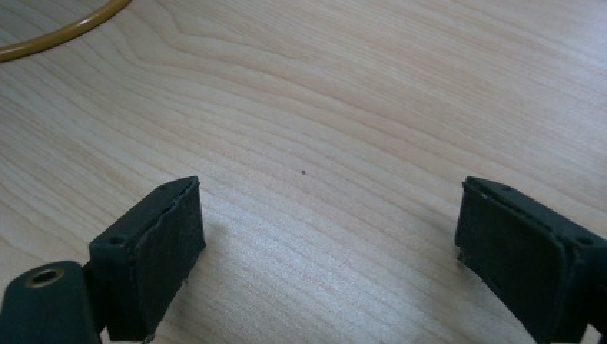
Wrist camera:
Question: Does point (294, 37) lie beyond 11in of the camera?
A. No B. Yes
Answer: A.

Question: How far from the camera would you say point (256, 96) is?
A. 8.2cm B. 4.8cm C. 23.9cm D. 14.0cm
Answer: D.

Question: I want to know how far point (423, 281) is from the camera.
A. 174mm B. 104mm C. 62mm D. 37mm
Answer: B.

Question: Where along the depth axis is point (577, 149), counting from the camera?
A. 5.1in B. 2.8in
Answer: A.

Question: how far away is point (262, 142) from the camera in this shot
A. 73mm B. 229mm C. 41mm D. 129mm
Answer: D.

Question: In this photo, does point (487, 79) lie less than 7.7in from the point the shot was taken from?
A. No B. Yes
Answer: B.

